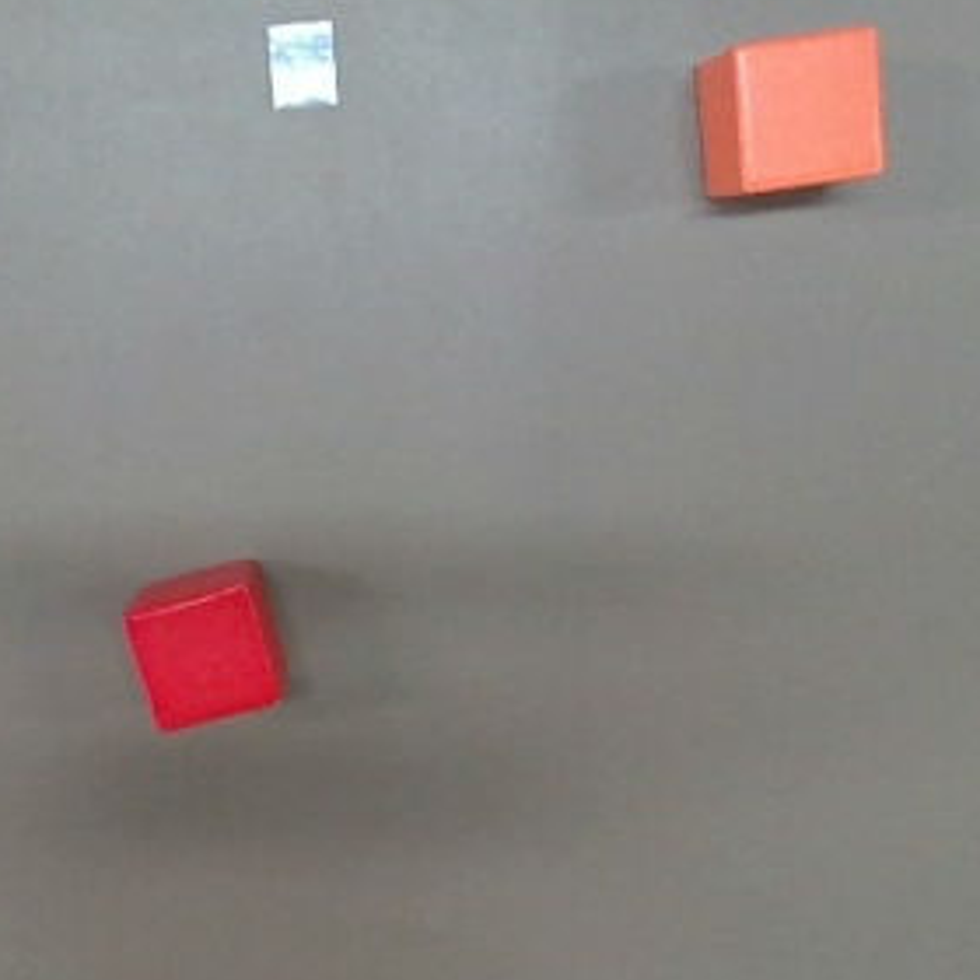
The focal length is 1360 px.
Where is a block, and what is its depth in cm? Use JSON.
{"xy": [792, 103], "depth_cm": 46.2}
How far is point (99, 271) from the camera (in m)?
0.521
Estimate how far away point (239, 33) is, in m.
0.501
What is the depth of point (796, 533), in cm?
54.0
